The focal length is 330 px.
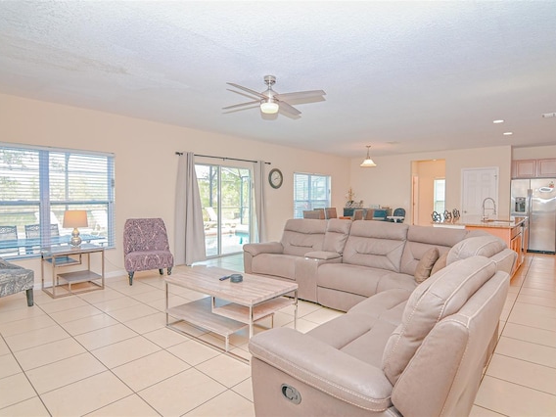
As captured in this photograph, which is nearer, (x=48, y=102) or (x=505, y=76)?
(x=505, y=76)

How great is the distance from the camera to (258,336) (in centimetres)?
168

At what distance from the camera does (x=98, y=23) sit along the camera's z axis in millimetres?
2448

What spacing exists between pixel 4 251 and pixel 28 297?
92 cm

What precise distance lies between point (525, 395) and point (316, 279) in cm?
215

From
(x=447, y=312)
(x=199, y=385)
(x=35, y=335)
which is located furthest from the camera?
(x=35, y=335)

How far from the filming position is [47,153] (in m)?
4.67

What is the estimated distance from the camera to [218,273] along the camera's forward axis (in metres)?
3.51

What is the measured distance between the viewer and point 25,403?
2.12 metres

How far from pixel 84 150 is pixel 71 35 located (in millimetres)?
2660

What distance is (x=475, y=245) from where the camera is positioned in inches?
89.2

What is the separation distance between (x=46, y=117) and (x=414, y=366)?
5.33 metres

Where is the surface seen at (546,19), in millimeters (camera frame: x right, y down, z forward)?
(1886, -1329, 2237)

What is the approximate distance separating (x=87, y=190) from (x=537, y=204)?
29.6 feet

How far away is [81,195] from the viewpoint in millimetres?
5008

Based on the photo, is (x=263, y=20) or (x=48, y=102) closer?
(x=263, y=20)

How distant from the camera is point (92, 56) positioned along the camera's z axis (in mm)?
3007

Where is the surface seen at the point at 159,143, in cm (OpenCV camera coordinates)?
(-207, -113, 578)

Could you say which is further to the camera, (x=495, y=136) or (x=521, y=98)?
(x=495, y=136)

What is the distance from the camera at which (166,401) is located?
83.4 inches

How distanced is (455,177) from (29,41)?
878 centimetres

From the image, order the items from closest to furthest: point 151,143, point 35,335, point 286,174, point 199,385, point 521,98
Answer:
point 199,385
point 35,335
point 521,98
point 151,143
point 286,174

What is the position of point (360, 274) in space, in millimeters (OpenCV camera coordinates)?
(899, 716, 3520)
